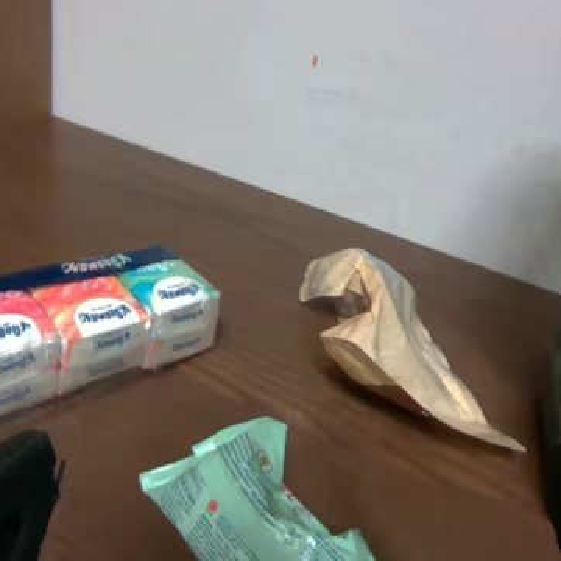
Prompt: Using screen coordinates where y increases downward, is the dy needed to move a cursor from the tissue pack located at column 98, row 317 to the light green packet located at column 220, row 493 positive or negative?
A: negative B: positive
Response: B

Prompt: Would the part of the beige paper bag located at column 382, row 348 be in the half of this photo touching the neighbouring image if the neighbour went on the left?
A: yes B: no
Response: B

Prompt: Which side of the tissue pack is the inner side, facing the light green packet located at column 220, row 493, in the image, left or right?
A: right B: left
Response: A

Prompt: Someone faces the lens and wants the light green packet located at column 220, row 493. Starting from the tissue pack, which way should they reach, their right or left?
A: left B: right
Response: A

